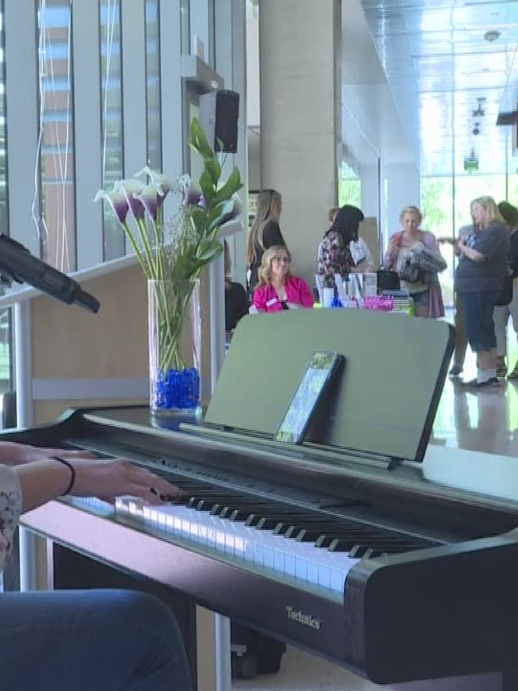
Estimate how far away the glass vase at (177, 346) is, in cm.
255.3
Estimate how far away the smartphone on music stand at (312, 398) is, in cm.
193.8
